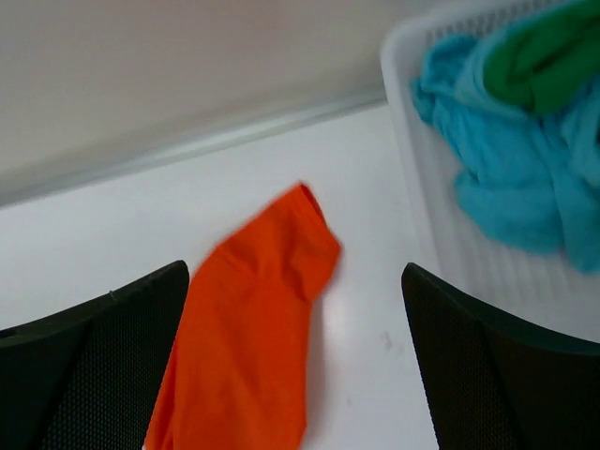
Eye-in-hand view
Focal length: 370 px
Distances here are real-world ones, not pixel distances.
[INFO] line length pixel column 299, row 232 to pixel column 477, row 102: 25.4 centimeters
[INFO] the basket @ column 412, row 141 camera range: 38.4 centimeters
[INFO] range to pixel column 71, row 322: 8.4 centimeters
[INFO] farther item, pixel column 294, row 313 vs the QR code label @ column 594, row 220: no QR code label visible
